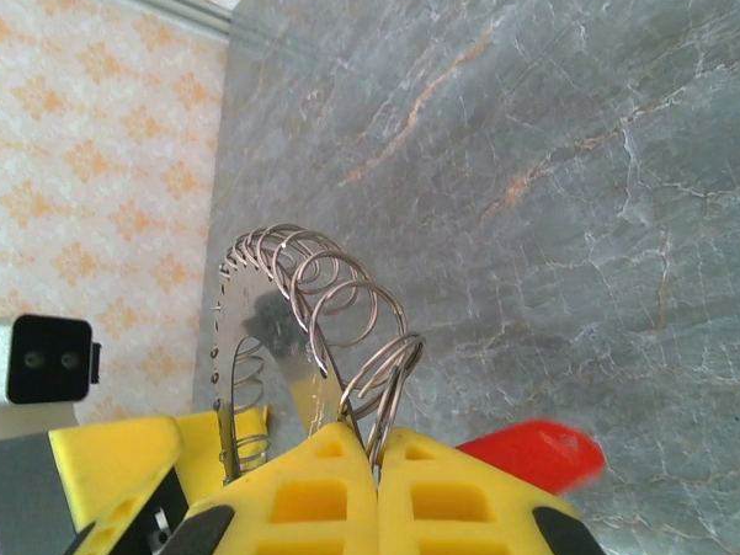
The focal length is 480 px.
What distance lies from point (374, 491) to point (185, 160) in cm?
76.6

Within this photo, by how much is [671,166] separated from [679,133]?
0.01m

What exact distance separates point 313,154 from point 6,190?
0.45 m

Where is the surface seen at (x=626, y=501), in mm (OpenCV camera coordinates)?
(106, 93, 196)

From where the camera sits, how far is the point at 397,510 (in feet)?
0.21

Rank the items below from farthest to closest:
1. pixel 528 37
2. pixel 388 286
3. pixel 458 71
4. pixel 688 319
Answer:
pixel 388 286, pixel 458 71, pixel 528 37, pixel 688 319

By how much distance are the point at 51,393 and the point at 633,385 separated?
26.4 cm

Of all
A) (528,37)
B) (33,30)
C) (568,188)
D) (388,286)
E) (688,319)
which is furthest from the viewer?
(33,30)

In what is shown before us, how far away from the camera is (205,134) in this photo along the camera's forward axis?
0.76m

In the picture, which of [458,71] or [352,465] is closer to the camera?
[352,465]

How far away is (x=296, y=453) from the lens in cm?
8.0

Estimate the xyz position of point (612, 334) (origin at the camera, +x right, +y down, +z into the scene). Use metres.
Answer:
(0.106, 0.025, 0.206)

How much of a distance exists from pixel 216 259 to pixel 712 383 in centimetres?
59.3

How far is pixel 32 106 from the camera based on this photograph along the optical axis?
0.63 metres

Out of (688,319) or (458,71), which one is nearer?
(688,319)

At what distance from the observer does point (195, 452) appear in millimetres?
239

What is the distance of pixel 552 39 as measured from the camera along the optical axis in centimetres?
24.5

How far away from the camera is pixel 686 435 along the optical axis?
18.0 centimetres

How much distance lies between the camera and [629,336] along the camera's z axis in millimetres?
200

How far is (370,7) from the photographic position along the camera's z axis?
0.40m

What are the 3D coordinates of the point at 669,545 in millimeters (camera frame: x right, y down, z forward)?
(115, 103, 182)

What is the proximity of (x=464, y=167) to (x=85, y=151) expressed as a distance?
1.973ft
